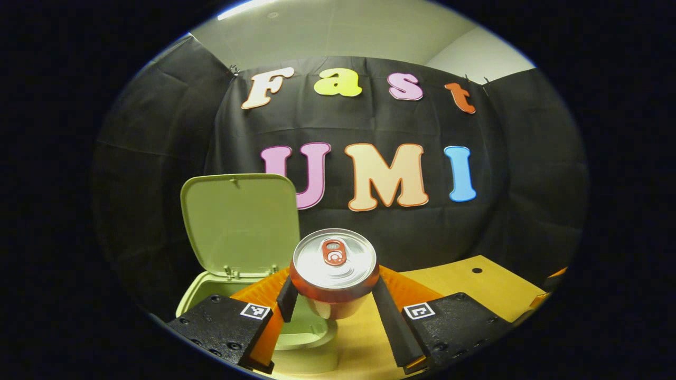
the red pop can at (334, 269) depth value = 0.103 metres
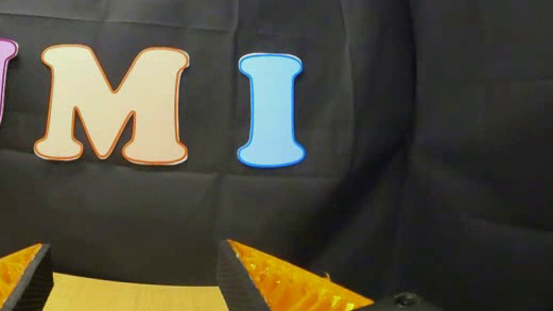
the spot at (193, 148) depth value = 0.724 metres
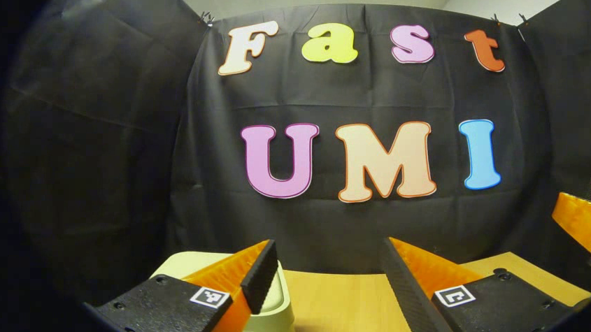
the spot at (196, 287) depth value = 0.081 metres
